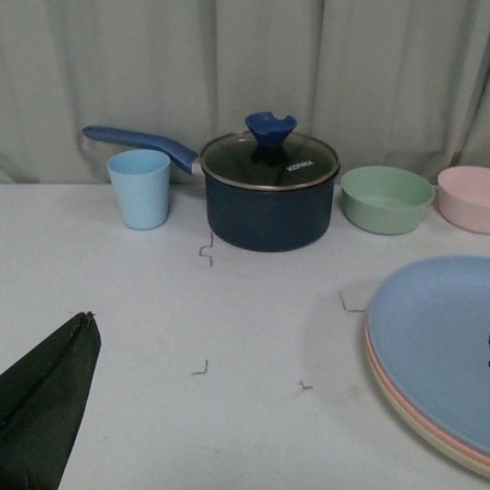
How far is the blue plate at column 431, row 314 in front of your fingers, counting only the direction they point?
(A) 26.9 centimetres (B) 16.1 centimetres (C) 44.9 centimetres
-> A
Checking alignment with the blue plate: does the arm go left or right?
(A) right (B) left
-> A
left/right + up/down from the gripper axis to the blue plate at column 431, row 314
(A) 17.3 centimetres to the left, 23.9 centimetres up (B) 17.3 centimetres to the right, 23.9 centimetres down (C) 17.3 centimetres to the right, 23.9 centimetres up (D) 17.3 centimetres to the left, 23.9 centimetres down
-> B
